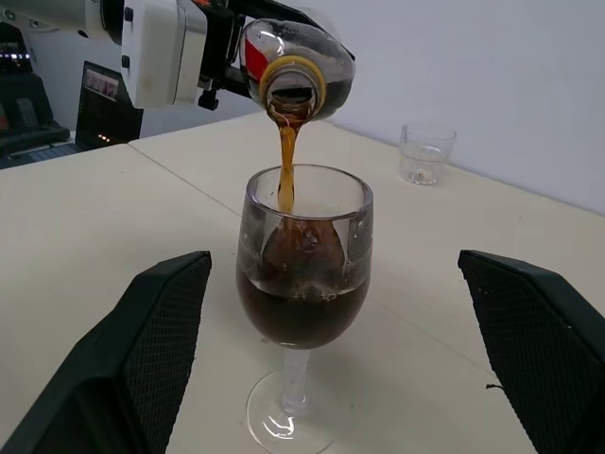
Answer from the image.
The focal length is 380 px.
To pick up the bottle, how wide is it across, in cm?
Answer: 4.9 centimetres.
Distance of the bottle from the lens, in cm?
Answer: 14.6 centimetres.
